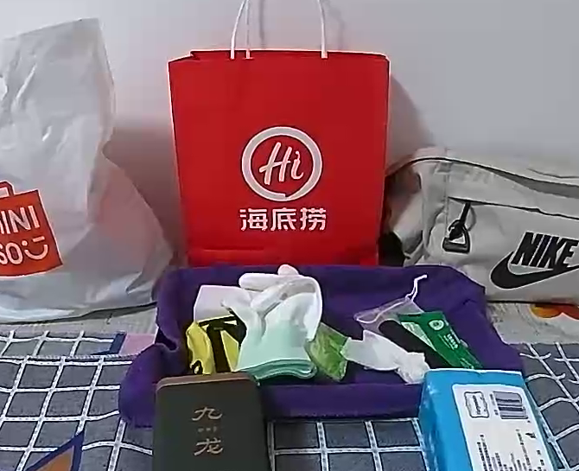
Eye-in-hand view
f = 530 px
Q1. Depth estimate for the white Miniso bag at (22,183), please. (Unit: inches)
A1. Approx. 18.5 inches.

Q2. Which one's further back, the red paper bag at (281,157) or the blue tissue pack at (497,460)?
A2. The red paper bag.

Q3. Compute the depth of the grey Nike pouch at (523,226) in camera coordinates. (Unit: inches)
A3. Approx. 23.5 inches.

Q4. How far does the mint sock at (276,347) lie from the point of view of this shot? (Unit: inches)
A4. Approx. 17.2 inches.

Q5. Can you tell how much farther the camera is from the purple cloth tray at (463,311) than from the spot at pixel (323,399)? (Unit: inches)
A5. Approx. 5.4 inches.

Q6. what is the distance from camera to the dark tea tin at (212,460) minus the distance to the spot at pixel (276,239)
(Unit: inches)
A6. Approx. -11.7 inches.

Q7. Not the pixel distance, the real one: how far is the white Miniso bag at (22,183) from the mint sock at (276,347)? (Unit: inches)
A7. Approx. 11.5 inches.

